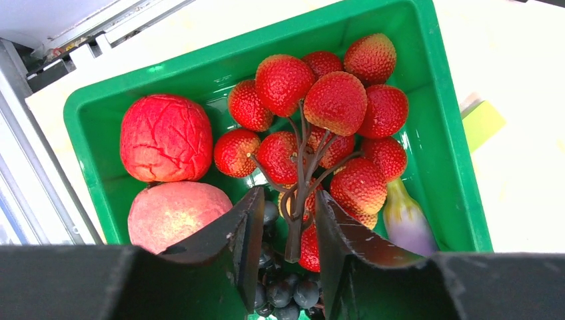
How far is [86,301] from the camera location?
0.030 m

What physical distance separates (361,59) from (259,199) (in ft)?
0.416

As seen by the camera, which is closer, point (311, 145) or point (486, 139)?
point (311, 145)

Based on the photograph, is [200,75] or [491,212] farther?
[491,212]

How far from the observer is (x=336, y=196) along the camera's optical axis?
186mm

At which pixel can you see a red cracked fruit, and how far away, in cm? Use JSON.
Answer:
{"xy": [166, 137], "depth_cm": 18.7}

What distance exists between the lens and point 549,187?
0.235m

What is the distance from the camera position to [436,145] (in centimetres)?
19.2

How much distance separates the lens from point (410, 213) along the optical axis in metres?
0.217

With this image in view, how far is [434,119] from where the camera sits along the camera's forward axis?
0.608 ft

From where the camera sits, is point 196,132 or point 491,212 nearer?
point 196,132

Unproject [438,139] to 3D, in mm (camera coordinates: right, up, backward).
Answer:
(99, 14, -187)

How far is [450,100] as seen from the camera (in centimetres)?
17.4

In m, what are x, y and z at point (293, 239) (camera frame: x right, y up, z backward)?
(0.003, -0.036, -0.130)

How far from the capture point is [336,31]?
18.8cm

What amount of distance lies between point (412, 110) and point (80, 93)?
0.228m

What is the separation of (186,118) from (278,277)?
0.131 metres

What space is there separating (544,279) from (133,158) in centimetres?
20.0
